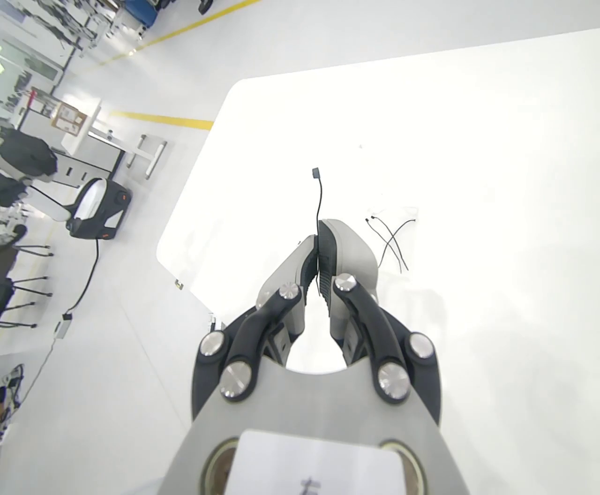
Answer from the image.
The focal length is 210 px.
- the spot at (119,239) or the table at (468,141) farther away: The spot at (119,239)
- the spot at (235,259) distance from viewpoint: 0.46 meters
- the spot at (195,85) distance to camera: 2.40 meters
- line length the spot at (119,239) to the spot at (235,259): 2.81 meters
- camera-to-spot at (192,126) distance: 2.17 meters
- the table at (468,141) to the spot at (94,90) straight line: 6.21 meters
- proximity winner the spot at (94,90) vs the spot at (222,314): The spot at (222,314)
